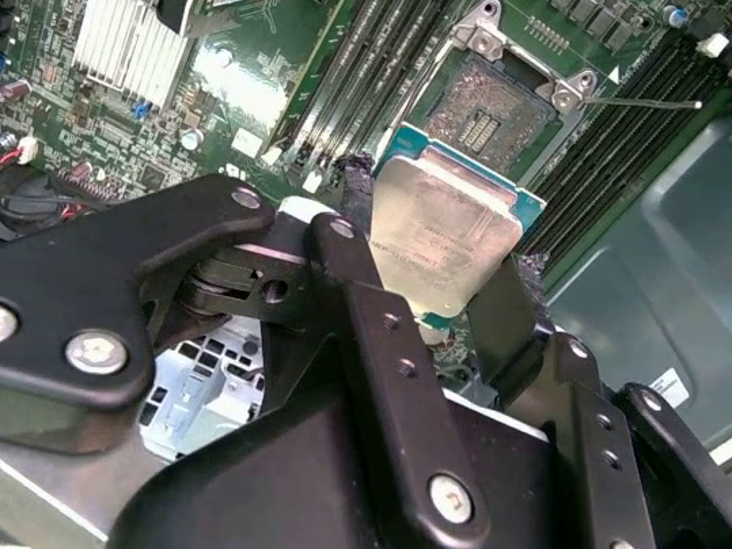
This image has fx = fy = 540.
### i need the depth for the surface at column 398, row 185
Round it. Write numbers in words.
fourteen centimetres

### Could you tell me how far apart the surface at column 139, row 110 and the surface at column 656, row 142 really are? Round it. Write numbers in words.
twenty-six centimetres

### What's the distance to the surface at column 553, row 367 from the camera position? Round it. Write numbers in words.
eleven centimetres

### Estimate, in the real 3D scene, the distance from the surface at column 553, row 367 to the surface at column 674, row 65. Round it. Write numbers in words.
nineteen centimetres

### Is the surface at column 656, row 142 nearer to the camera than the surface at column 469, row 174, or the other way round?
the surface at column 469, row 174

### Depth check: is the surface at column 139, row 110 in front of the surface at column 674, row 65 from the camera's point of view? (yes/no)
no

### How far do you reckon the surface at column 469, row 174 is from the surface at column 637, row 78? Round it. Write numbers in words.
fifteen centimetres

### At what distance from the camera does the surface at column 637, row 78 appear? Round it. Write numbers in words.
twenty-four centimetres

